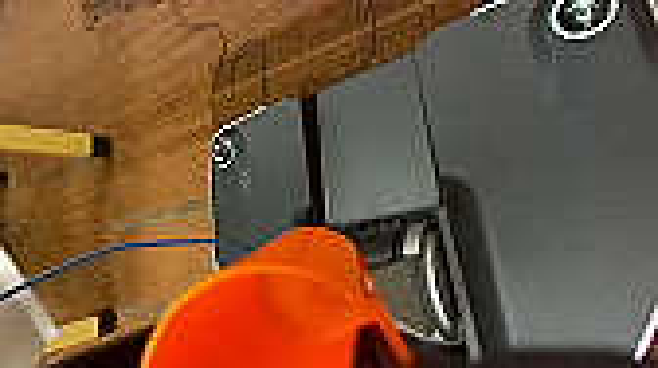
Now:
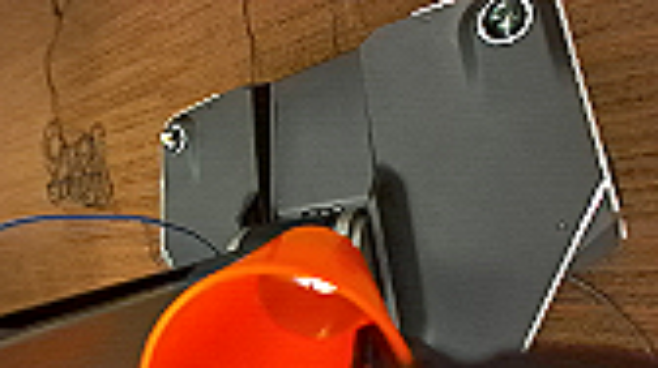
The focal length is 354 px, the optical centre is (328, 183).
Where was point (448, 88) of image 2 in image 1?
[519, 89]
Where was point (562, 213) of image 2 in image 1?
out of view
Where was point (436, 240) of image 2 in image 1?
[514, 254]
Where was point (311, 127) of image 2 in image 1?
[363, 135]
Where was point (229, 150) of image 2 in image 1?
[279, 163]
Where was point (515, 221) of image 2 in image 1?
[607, 232]
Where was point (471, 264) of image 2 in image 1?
[557, 279]
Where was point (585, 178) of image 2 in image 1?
out of view
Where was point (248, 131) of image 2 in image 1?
[299, 142]
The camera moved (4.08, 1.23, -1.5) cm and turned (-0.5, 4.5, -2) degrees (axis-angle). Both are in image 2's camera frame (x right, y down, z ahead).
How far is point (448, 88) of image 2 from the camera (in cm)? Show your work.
Match in image 1: (519, 89)
Lens distortion: small
Corrected for the turn = (519, 89) rotated by (0.5, -4.5, 2) degrees = (488, 95)
Disparity in x = 488 - 448 = 40 px
Pixels from centre = 488 - 328 = 160 px
Depth = (focal length × move right - pixels from centre × move ahead) / disparity = (354 × 4.08 - 160 × (-1.5)) / 40 = (1444.32 - (-240)) / 40 = 1684.32 / 40 = 42.1 cm
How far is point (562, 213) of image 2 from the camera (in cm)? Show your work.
Match in image 1: out of view, so can't triangulate
Depth by eye ≈ 35.3 cm
